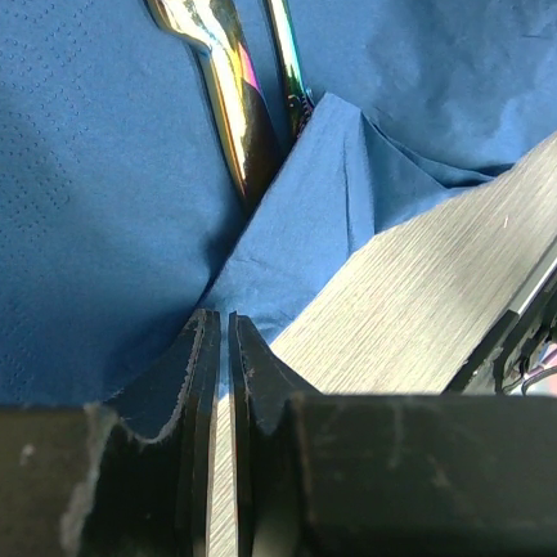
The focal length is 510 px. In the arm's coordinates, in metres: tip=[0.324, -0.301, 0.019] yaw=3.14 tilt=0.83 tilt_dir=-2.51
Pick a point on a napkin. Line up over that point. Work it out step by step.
Napkin: at (12, 205)
Going straight down, the gripper lands at: (207, 312)
Offset right in the picture: about -0.051 m
Offset up in the picture: about 0.047 m
Picture right, in the arm's axes = (cos(yaw), sin(yaw)) = (cos(3.14), sin(3.14)) = (-1.000, 0.002)
Picture up, in the arm's axes = (-sin(yaw), cos(yaw)) = (-0.002, -1.000)
Move = offset right * picture right + offset up * picture up = -0.051 * (-1.000, 0.002) + 0.047 * (-0.002, -1.000) = (0.051, -0.047) m
Goal = tip + move = (0.324, -0.301) + (0.051, -0.047) = (0.375, -0.348) m
Length of the move = sqrt(0.051^2 + (-0.047)^2) = 0.069 m
Lined up already (within 0.02 m)? 0.069 >= 0.02, so no
